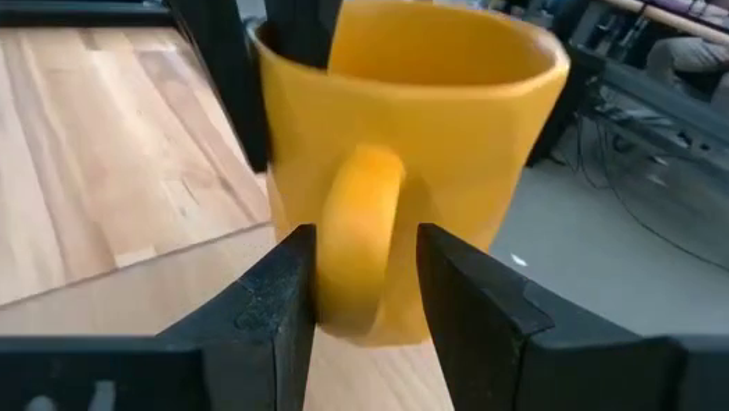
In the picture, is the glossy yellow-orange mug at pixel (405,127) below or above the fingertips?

In the picture, the glossy yellow-orange mug at pixel (405,127) is above the fingertips.

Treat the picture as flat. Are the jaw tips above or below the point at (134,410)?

The jaw tips appear above the point at (134,410) in the picture.

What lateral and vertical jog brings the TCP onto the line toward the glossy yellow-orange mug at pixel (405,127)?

For the TCP to aim directly at the glossy yellow-orange mug at pixel (405,127), the required in-plane correction is 0.006m right and 0.027m up.

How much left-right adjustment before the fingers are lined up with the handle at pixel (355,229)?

Measured sideways from the fingers, the position of the handle at pixel (355,229) is 0.005m left.

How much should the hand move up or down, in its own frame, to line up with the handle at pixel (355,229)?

On the wrist cam picture, the handle at pixel (355,229) is away from where the fingers aim, vertically, by 0.011m up.

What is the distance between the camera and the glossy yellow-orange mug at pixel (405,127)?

As far as I can tell, the glossy yellow-orange mug at pixel (405,127) is 0.101m from the camera.

